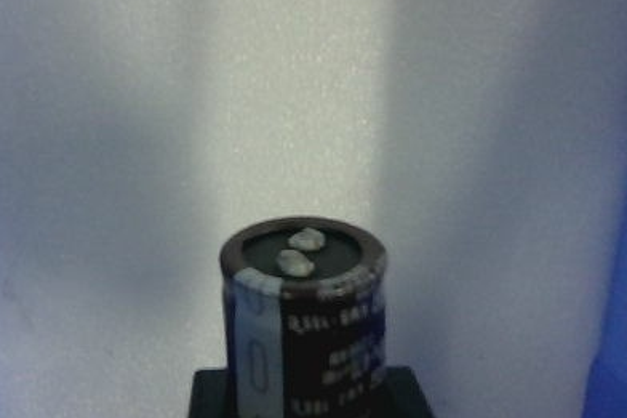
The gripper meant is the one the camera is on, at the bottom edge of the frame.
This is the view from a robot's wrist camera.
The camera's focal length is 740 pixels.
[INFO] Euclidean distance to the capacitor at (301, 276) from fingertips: 4.1 centimetres.
